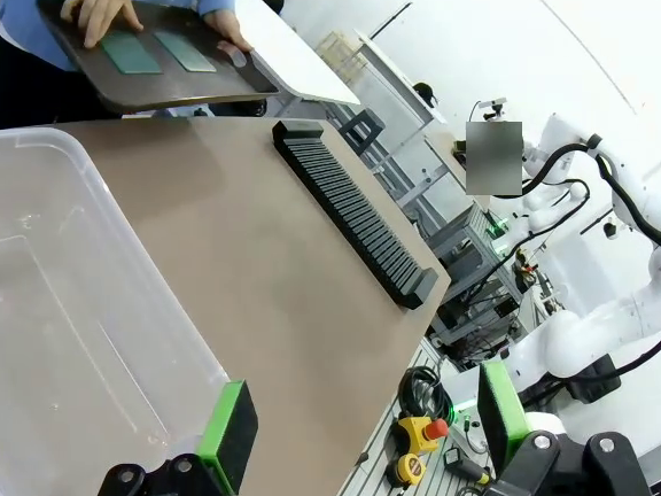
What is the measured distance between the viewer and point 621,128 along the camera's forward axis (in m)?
3.356

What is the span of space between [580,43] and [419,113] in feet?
6.275

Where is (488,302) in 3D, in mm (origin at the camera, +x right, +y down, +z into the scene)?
(1041, 353, 2596)

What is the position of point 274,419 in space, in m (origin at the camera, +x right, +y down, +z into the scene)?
(-0.065, 0.200, 0.455)

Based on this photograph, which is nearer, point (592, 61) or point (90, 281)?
point (90, 281)

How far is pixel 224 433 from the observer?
0.360ft

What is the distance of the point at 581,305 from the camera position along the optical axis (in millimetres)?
2266

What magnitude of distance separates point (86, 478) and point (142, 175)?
39.9cm

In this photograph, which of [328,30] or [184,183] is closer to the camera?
[184,183]

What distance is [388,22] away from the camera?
3.914 meters

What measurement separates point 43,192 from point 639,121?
464.0cm

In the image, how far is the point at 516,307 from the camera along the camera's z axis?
2472mm

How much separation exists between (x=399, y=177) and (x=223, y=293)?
3.814m

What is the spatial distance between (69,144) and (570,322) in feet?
3.201

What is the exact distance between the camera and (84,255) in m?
0.361

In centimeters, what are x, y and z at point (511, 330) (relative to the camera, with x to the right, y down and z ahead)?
(127.1, 56.7, 269.8)

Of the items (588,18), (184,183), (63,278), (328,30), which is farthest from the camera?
(328,30)

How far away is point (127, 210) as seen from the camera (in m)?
0.478

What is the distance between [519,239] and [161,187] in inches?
95.89

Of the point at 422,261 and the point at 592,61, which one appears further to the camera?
the point at 592,61

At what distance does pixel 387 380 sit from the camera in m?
0.663

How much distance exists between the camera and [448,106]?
407.1 cm

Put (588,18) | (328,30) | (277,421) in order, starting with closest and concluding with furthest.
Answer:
(277,421)
(588,18)
(328,30)
